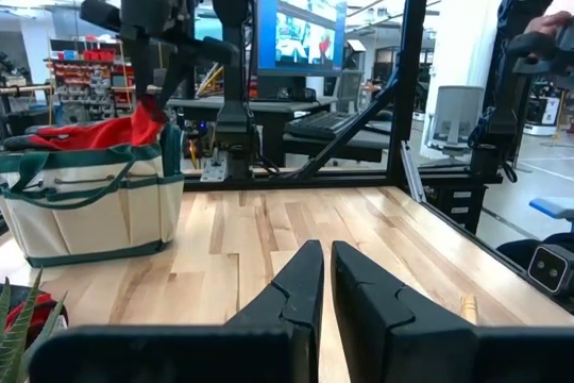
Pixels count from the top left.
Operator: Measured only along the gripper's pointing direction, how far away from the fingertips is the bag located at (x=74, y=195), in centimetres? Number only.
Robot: 25.1
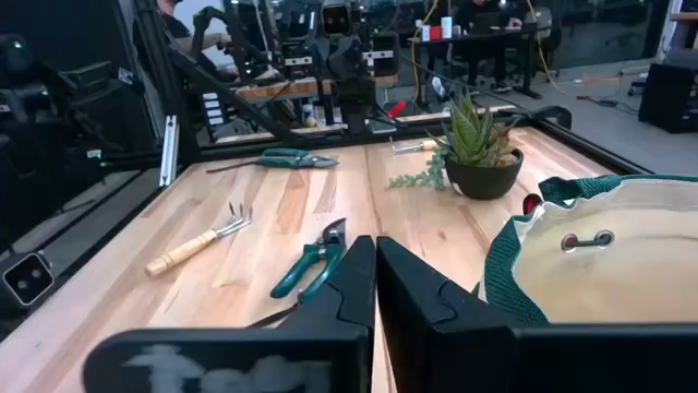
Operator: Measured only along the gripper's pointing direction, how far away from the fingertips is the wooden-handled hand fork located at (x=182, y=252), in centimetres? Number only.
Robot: 28.0
